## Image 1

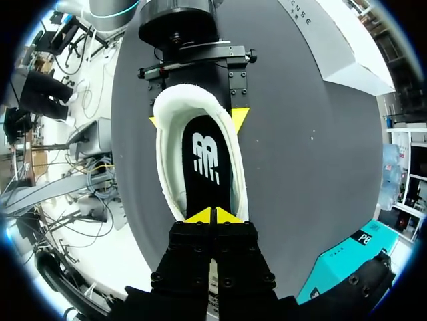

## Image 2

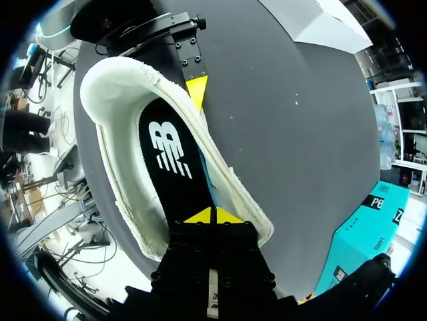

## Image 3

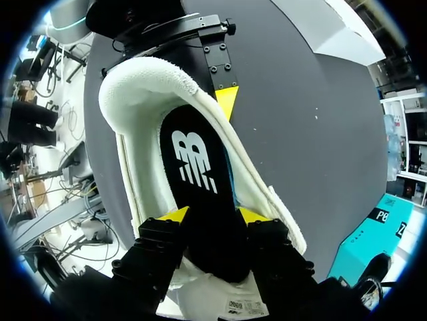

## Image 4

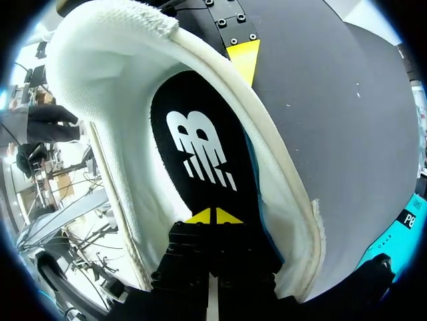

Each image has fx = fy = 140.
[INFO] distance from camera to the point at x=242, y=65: 6.7 cm.
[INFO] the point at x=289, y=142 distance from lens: 11.0 cm.
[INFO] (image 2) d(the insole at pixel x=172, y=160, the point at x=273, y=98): 14.8 cm.
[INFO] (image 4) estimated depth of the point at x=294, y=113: 10.4 cm.
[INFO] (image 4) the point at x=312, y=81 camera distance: 9.4 cm.
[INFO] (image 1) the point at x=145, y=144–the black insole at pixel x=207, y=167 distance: 11.6 cm.
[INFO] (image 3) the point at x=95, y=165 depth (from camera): 16.1 cm.
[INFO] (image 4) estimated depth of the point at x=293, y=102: 10.3 cm.
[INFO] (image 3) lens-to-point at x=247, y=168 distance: 8.7 cm.
